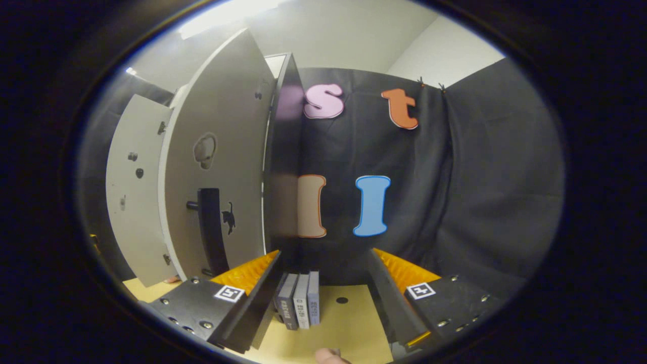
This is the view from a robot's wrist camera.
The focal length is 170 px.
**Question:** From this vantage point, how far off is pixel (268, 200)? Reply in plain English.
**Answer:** Estimated at 34.5 centimetres.

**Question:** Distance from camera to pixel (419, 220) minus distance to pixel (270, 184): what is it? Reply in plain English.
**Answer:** Pixel (419, 220) is 32.1 centimetres farther back.

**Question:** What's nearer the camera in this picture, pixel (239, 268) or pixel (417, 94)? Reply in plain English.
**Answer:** That's pixel (239, 268).

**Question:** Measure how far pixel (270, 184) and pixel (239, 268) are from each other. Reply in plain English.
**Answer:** 27.0 centimetres

